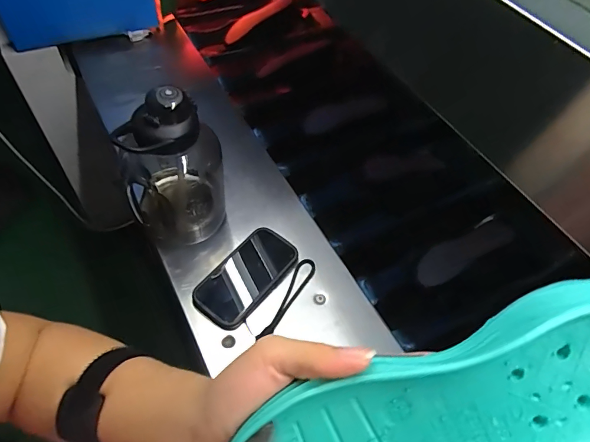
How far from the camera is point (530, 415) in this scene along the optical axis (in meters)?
0.194

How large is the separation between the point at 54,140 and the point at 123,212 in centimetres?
29.5

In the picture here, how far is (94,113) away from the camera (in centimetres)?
99.4

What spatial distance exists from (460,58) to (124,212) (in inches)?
41.11

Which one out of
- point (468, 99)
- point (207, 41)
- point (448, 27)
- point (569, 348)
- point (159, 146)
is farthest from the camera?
point (207, 41)

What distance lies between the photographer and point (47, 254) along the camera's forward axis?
1.435 m

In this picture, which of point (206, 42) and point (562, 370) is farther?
point (206, 42)

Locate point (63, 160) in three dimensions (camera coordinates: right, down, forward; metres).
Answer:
(-0.633, -0.166, 1.119)

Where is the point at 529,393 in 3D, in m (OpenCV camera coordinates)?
(0.111, 0.082, 0.194)

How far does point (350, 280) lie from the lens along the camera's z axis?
1.983ft

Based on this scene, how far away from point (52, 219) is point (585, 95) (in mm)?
1541

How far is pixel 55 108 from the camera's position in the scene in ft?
3.186

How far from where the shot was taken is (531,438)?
0.194 meters

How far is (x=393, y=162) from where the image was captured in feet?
2.474

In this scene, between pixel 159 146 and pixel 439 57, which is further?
pixel 439 57

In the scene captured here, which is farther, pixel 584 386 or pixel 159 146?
pixel 159 146

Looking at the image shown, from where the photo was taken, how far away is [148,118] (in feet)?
1.494

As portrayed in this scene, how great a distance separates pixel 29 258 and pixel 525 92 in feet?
5.120

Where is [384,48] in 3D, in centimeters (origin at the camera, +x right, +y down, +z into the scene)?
(13.9, -26.8, 63.6)

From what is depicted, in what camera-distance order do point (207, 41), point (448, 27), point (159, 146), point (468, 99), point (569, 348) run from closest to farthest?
1. point (569, 348)
2. point (159, 146)
3. point (448, 27)
4. point (468, 99)
5. point (207, 41)

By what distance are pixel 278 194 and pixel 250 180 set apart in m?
0.055

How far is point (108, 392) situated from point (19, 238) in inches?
57.55

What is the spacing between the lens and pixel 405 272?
658mm
